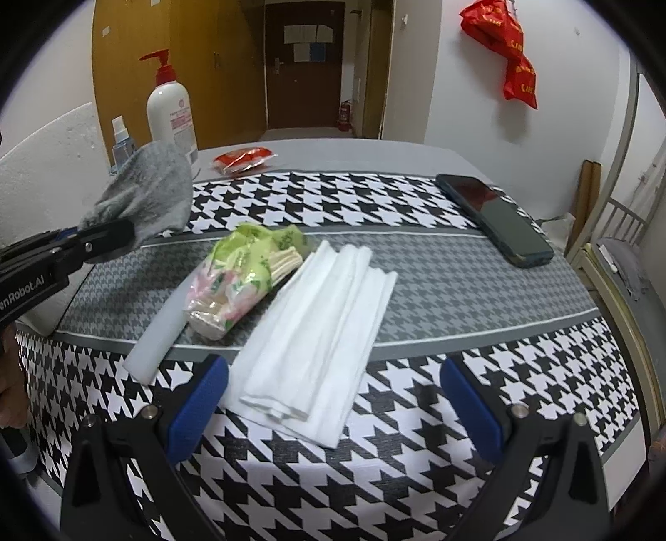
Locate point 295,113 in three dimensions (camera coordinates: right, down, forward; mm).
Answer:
(-544, -2415, 3029)

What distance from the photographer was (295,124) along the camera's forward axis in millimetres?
3153

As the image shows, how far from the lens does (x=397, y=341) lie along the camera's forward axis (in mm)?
141

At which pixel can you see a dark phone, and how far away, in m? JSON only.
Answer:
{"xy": [498, 219], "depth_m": 0.222}

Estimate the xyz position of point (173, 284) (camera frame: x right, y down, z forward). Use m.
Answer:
(-0.120, 0.001, 0.165)

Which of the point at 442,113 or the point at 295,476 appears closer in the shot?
the point at 295,476

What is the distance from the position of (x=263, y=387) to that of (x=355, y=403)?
0.149ft

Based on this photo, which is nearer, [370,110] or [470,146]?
[470,146]

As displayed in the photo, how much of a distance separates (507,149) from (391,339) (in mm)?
1516

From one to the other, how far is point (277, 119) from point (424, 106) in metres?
2.861

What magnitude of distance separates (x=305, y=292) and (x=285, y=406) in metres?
0.067

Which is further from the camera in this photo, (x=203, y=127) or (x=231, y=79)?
(x=231, y=79)

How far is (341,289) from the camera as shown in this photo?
0.152m

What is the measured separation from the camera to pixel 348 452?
0.325 ft

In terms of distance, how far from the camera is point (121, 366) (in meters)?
0.116

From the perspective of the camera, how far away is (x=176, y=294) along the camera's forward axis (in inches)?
5.64

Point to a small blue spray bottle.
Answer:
[122, 144]

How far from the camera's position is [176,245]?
0.196 metres

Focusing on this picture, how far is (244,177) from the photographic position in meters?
0.285
